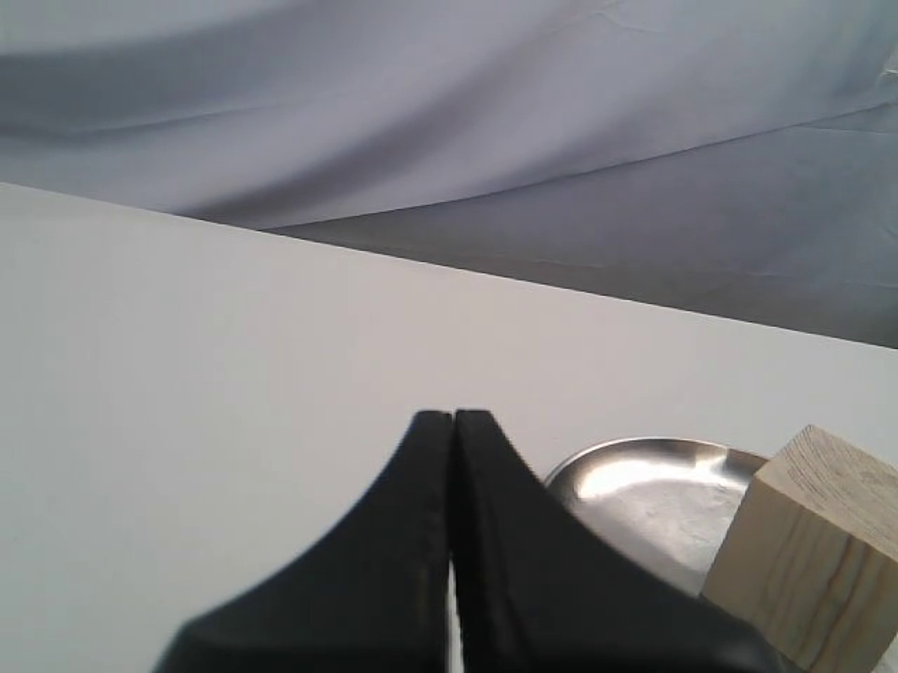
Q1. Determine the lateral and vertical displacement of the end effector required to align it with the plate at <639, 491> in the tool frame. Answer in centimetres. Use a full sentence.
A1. In the gripper's frame, pointing the fingers straight at the plate at <639, 491> calls for a shift of 11.1 centimetres right and 17.3 centimetres down.

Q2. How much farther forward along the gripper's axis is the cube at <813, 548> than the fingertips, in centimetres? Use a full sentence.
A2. Moving straight along its axis, the tool tip reaches the level of the cube at <813, 548> after 14.2 centimetres.

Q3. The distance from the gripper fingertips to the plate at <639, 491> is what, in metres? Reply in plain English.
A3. Straight-line range from the fingertips to the plate at <639, 491>: 0.317 metres.

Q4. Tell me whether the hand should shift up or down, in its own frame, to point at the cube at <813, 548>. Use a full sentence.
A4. For pointing at the cube at <813, 548>, the required vertical shift in the end effector's frame is down.

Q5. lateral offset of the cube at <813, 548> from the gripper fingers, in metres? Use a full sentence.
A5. The side offset from the fingertips to the cube at <813, 548> works out to 0.155 metres right.

